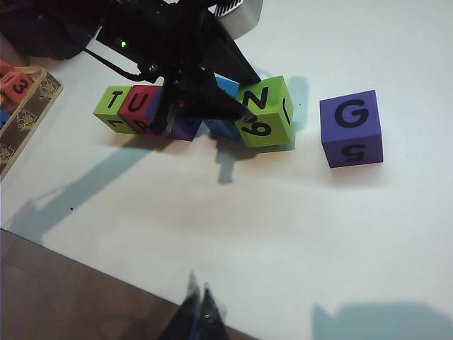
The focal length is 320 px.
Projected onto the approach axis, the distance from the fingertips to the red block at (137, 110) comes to 34.5 centimeters.
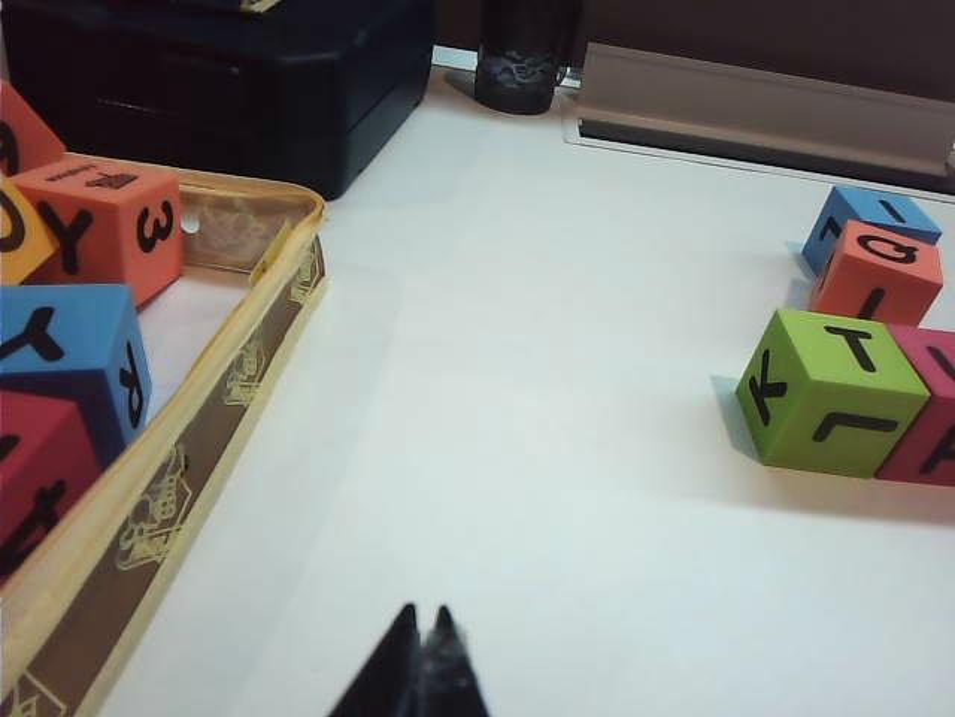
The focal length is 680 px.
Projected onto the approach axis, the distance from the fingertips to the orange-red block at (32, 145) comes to 26.4 centimeters.
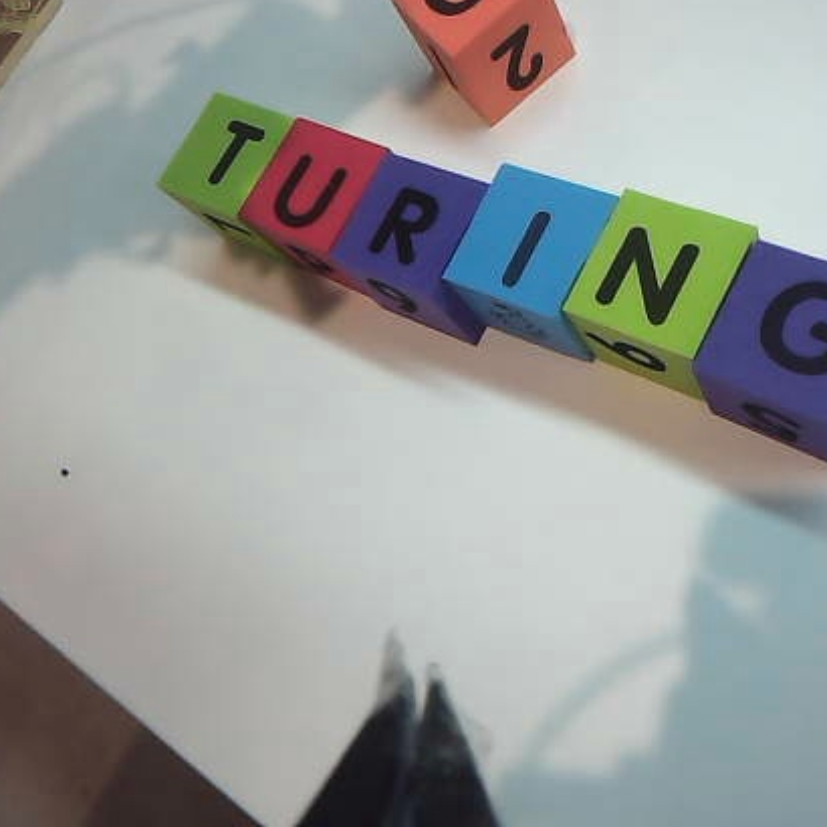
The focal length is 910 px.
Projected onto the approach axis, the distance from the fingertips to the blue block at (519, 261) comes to 23.2 centimeters.
